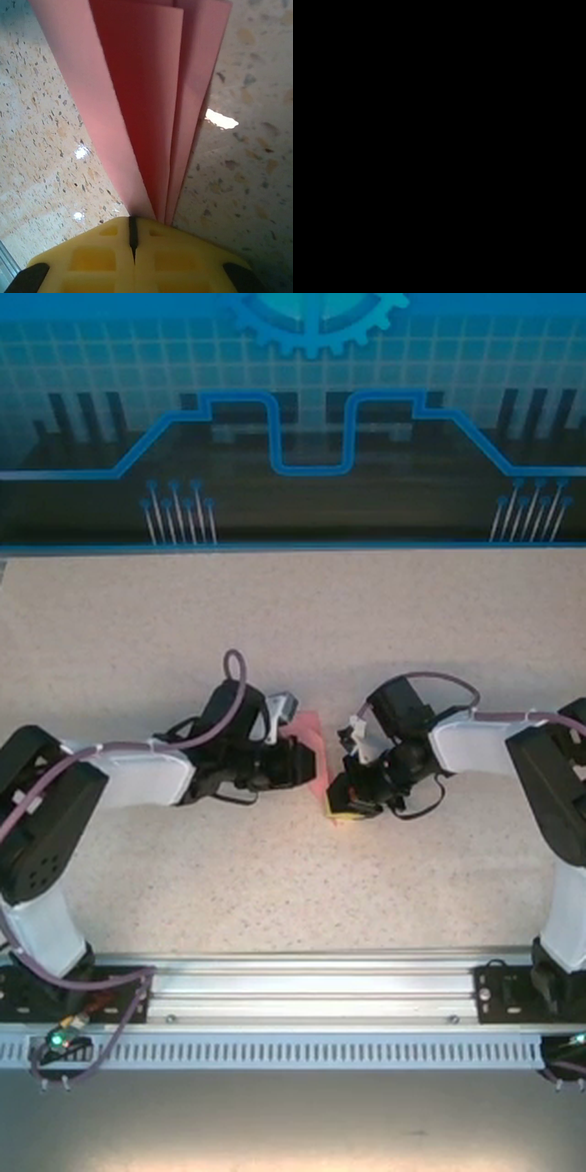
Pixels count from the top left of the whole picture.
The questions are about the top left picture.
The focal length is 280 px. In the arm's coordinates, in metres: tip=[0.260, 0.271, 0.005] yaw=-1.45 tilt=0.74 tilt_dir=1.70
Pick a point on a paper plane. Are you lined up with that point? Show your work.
Paper plane: pixel (138, 63)
Going straight down, the gripper lands at: (140, 229)
Gap right in the picture ~ 0.004 m
Gap up in the picture ~ 0.058 m
Picture right, in the arm's axes = (cos(yaw), sin(yaw)) = (cos(-1.45), sin(-1.45)) = (0.121, -0.993)
Picture up, in the arm's axes = (-sin(yaw), cos(yaw)) = (0.993, 0.121)
Move = gap right * picture right + gap up * picture up = 0.004 * (0.121, -0.993) + 0.058 * (0.993, 0.121) = (0.058, 0.003) m
New position = tip + move = (0.260, 0.271) + (0.058, 0.003) = (0.318, 0.274) m
Distance to move = sqrt(0.058**2 + 0.003**2) = 0.058 m
Lined up (within 0.02 m)? 0.058 >= 0.02, so no
